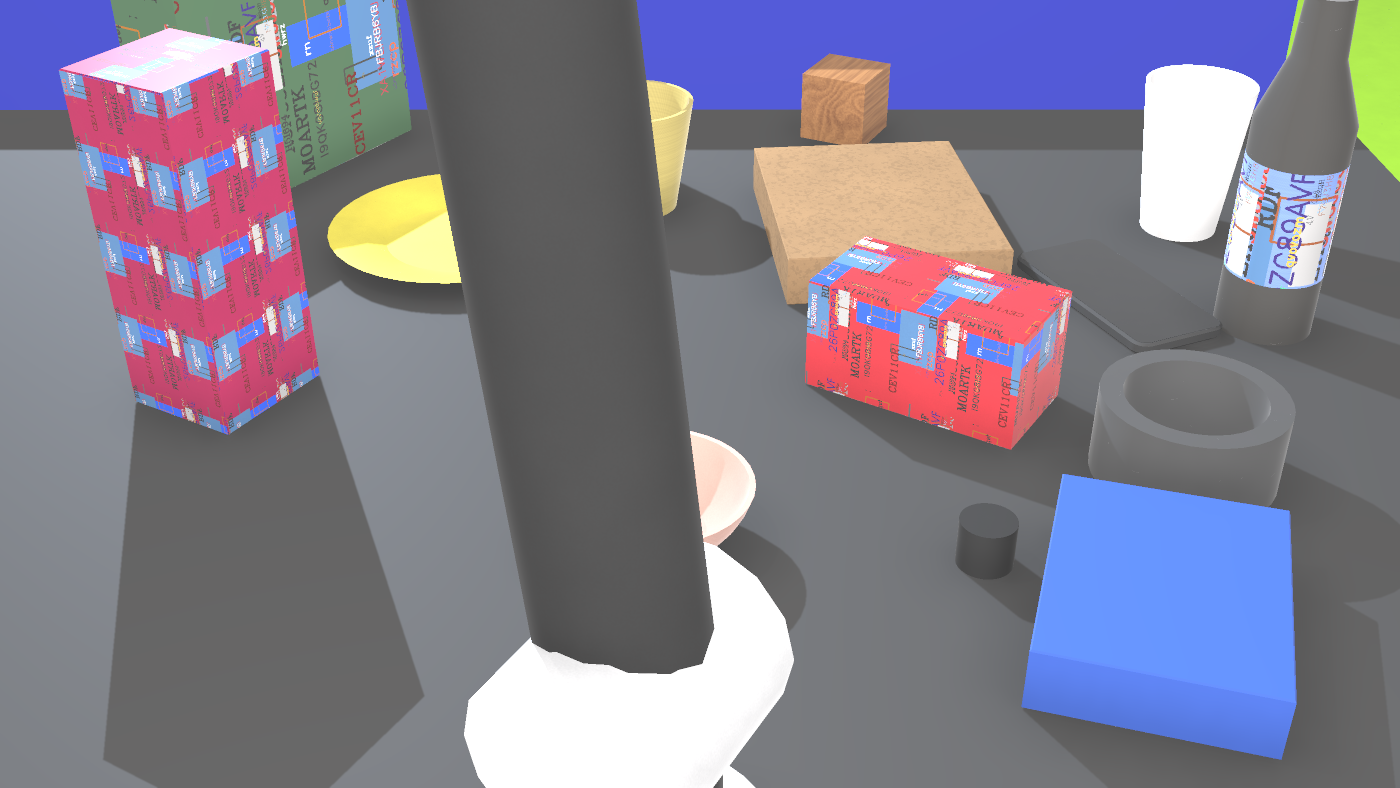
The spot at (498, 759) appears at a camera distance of 52 cm.
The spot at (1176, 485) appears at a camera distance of 79 cm.
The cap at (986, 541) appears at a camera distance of 75 cm.
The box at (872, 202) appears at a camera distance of 106 cm.
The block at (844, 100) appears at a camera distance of 121 cm.
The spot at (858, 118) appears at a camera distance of 122 cm.
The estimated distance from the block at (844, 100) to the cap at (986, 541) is 56 cm.
